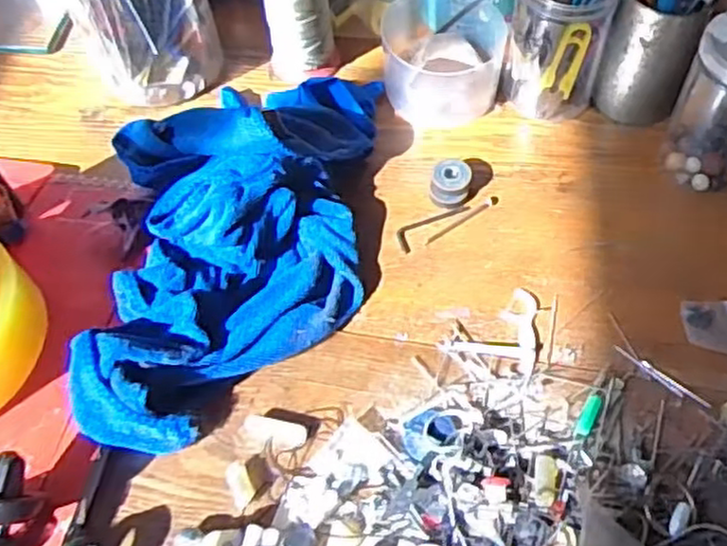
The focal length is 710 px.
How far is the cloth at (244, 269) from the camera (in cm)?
46.2
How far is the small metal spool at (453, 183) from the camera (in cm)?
51.6
